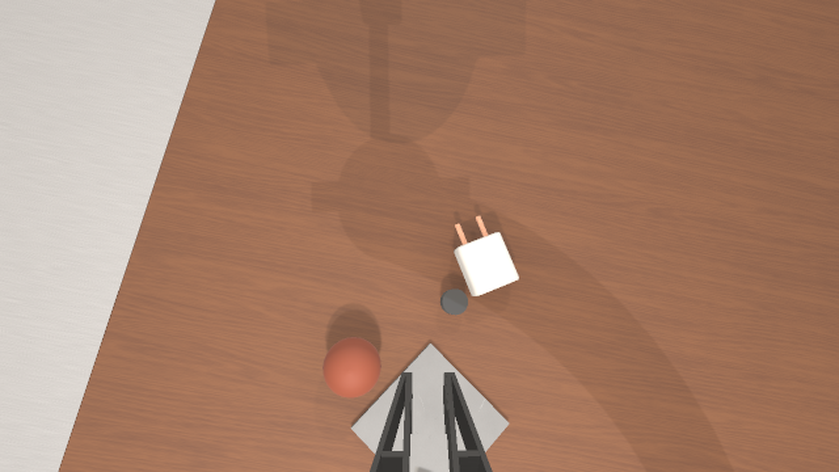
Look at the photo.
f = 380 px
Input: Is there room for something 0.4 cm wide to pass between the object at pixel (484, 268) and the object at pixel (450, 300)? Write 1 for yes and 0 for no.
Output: 1
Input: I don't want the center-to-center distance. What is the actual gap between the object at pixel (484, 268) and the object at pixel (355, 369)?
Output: 8.7 cm
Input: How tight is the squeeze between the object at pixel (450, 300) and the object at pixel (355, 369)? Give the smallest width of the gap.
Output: 6.1 cm
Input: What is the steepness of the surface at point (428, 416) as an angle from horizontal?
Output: 0°
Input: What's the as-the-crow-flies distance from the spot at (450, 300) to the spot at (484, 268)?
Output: 3.8 cm
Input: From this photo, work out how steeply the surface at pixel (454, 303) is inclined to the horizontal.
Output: 0°
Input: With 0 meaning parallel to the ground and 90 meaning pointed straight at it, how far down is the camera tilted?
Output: 79°
